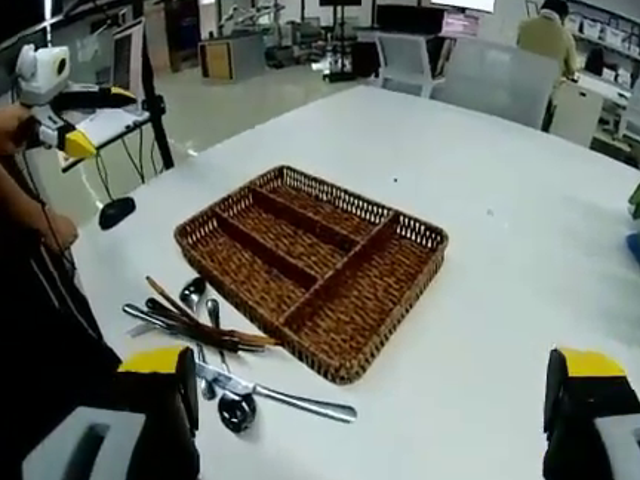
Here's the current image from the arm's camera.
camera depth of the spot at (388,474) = 245 mm
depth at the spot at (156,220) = 581 mm
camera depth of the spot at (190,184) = 673 mm
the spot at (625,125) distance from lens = 1335 mm
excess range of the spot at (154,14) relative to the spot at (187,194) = 3802 mm
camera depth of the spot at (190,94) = 4451 mm
